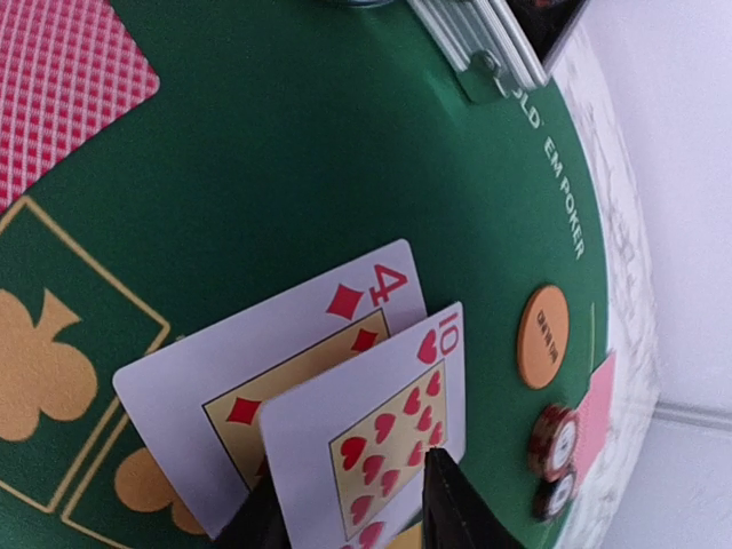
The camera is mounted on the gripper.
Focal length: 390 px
Which one is closer to the fingertips here, the red-backed card @ <74, 71> or the card deck @ <195, 395>? -> The card deck.
